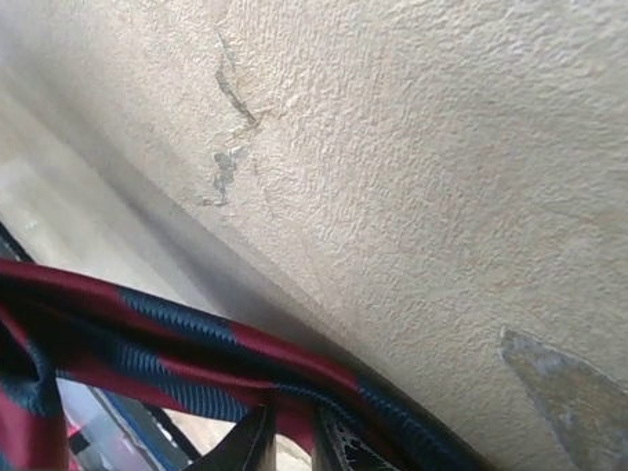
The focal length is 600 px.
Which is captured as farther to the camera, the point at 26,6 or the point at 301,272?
the point at 26,6

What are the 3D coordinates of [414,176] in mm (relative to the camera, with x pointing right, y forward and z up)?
(14, 85, 8)

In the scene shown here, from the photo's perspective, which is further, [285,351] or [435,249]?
[285,351]

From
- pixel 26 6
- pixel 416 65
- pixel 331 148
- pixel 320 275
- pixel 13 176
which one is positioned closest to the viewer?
pixel 416 65

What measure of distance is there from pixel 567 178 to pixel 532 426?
0.152 feet

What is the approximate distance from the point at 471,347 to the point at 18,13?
150 millimetres

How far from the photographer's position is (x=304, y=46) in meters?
0.087

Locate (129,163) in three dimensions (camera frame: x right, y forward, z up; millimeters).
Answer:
(-51, 164, 20)

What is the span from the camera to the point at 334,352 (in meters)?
0.133

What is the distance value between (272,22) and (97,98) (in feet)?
0.273

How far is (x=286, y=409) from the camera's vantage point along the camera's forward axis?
0.146 m

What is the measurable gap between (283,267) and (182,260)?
0.056 m

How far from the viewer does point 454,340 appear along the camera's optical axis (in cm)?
9.8

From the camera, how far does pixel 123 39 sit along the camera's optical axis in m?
0.127

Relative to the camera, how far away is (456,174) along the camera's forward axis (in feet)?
0.259

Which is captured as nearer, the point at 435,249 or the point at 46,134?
the point at 435,249

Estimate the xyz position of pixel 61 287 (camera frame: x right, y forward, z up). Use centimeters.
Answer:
(-6.4, 14.9, -1.3)

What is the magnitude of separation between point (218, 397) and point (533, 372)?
0.087 metres

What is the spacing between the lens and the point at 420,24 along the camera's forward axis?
0.071m

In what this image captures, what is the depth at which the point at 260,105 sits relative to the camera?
0.339 ft

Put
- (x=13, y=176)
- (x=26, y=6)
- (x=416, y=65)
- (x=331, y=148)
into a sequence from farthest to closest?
(x=13, y=176) > (x=26, y=6) > (x=331, y=148) > (x=416, y=65)

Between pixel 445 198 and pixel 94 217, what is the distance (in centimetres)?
17.0

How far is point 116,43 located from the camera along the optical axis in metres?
0.130
